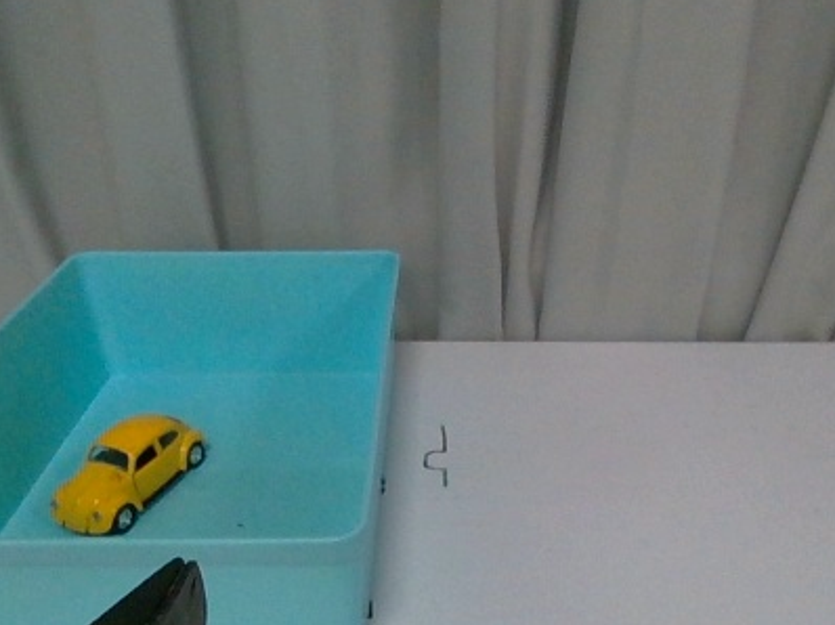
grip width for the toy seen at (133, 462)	5 cm.
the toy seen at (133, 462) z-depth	48 cm.
